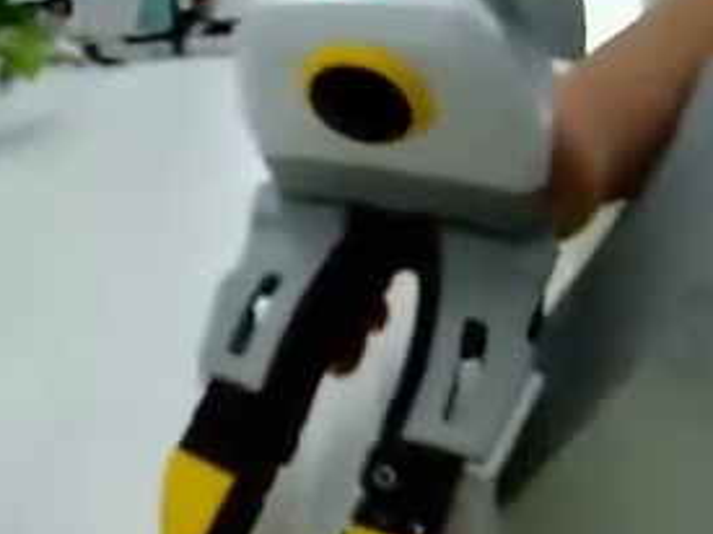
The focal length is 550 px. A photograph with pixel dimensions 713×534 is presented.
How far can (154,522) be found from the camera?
155 mm

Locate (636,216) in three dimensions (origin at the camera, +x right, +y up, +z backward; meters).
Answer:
(0.115, 0.027, -0.205)

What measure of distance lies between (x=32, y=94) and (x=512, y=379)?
1.252 m

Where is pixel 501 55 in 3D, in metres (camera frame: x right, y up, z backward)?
(0.031, 0.043, -0.104)

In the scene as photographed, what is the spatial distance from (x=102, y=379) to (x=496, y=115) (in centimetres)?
19.2

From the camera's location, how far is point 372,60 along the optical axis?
0.107m

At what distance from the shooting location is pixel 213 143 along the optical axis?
0.580 m

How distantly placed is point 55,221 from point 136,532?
302 mm

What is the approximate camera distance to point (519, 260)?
0.458ft

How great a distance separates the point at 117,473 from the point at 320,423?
0.080m

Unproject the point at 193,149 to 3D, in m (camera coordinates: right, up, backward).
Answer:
(-0.163, 0.129, -0.559)

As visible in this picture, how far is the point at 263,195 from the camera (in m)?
0.167

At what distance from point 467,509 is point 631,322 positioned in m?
0.098

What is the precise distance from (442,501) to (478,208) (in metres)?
0.070

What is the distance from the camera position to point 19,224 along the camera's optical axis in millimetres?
372

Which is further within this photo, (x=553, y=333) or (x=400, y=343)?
(x=400, y=343)

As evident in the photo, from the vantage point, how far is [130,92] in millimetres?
955

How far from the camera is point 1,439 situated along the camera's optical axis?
17.5cm

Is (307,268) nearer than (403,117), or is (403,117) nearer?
(403,117)

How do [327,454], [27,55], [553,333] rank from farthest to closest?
[27,55], [553,333], [327,454]

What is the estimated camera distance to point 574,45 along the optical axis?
118mm

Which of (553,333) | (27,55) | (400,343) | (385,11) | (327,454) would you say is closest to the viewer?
(385,11)

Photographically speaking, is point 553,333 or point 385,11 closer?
point 385,11
